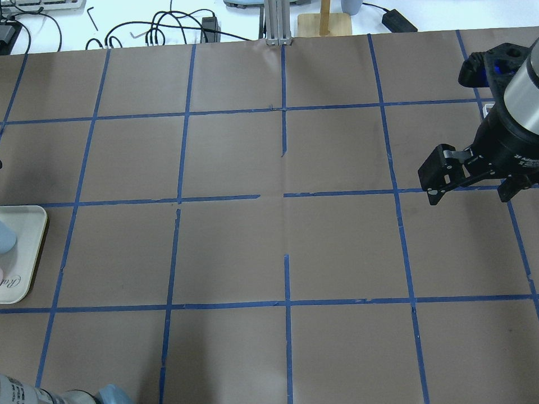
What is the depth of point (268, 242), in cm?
83.9
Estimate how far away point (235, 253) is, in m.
0.83
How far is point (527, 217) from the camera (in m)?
0.83
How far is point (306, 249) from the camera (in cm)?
83.1
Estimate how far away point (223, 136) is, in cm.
95.5
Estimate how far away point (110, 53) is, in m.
1.09
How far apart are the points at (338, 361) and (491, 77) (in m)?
0.56
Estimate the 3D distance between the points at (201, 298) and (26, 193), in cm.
50.5
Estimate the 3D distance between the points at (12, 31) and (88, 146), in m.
0.64
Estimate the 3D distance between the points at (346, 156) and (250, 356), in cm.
48.1
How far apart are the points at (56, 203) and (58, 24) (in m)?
0.72
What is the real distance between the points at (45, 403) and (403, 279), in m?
0.63
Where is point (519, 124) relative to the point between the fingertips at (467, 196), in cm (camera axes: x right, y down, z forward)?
-3.4, -6.0, -16.4
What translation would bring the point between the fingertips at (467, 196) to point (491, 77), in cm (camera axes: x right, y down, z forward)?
-4.2, -11.1, -13.3
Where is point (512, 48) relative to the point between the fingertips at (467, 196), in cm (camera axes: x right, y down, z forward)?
-0.5, -15.0, -10.6
